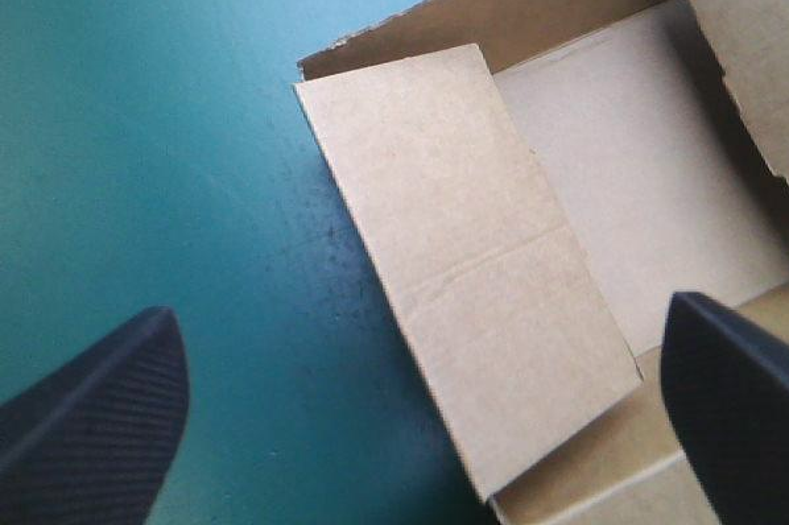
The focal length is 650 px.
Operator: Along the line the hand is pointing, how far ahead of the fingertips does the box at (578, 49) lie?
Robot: 11.1 in.
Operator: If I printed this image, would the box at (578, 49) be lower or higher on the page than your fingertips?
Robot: Higher.
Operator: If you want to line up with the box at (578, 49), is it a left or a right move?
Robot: Right.
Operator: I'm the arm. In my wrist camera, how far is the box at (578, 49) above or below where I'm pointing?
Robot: Up: 0.2 in.
